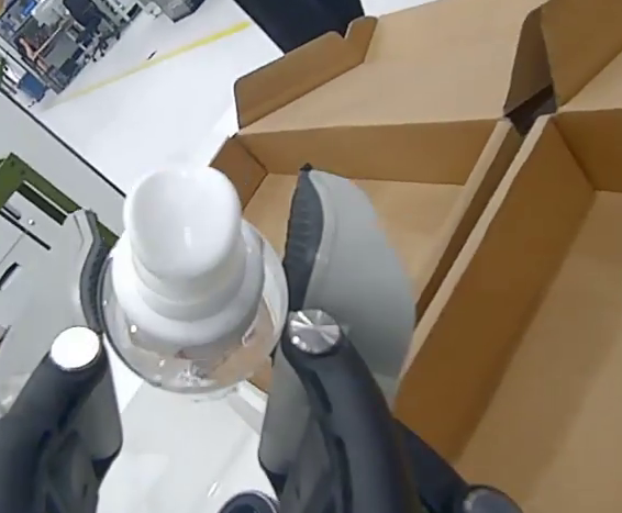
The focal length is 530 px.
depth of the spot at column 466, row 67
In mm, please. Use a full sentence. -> The spot at column 466, row 67 lies at roughly 443 mm from the camera.
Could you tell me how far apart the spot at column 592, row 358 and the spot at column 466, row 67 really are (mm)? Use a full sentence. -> The vector from the spot at column 592, row 358 to the spot at column 466, row 67 has a length of 254 mm.
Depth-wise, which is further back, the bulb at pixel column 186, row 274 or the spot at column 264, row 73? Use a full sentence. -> Ranking the bulb at pixel column 186, row 274 and the spot at column 264, row 73 by depth, the farther comes out as the spot at column 264, row 73.
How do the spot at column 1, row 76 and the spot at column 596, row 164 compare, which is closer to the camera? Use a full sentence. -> Of the spot at column 1, row 76 and the spot at column 596, row 164, the one in front from the camera's view is the spot at column 596, row 164.
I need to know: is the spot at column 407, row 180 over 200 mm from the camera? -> yes
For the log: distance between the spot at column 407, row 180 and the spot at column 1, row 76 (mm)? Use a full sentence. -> A string stretched from the spot at column 407, row 180 to the spot at column 1, row 76 would measure 5970 mm.
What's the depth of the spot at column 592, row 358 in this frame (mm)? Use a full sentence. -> From the viewpoint of this photo, the spot at column 592, row 358 is 294 mm away.
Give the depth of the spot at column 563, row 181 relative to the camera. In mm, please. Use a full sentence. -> The depth of the spot at column 563, row 181 is 325 mm.
